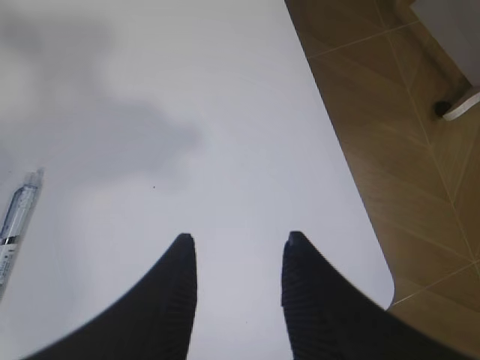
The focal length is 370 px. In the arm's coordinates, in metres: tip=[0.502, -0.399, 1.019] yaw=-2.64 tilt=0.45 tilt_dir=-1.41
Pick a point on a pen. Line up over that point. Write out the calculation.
Pen: pixel (24, 196)
Where the gripper would land: (193, 192)
Offset right in the picture ~ -0.142 m
Offset up in the picture ~ -0.001 m
Picture right, in the arm's axes = (cos(yaw), sin(yaw)) = (cos(-2.64), sin(-2.64)) = (-0.877, -0.481)
Picture up, in the arm's axes = (-sin(yaw), cos(yaw)) = (0.481, -0.877)
Move = offset right * picture right + offset up * picture up = -0.142 * (-0.877, -0.481) + (-0.001) * (0.481, -0.877) = (0.124, 0.069) m
Target = tip + move = (0.502, -0.399) + (0.124, 0.069) = (0.626, -0.330) m
Distance to move = sqrt(0.124**2 + 0.069**2) = 0.142 m
Lined up to begin with (within 0.02 m)? 0.142 >= 0.02, so no
